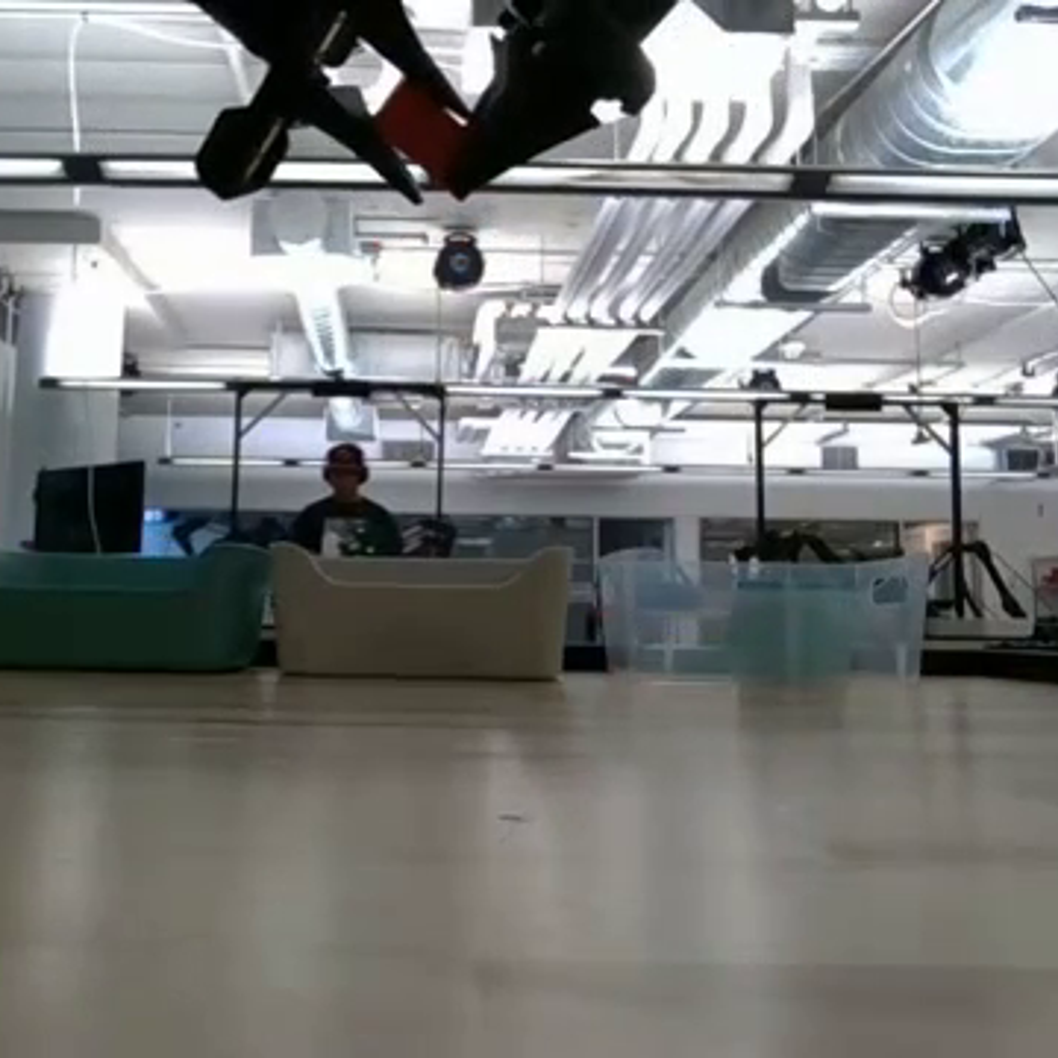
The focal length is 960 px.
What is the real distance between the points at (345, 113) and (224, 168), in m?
0.069
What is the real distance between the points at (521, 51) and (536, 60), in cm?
0.8
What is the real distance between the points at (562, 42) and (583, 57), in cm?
1.1
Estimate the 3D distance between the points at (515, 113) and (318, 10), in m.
0.107
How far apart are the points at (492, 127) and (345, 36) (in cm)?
13.1
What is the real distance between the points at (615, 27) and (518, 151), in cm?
9.2
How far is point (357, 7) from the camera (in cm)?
44.7
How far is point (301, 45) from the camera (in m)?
0.473
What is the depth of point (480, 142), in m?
0.478
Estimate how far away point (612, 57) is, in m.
0.397
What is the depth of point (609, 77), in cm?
40.1
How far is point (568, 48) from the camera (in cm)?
39.5
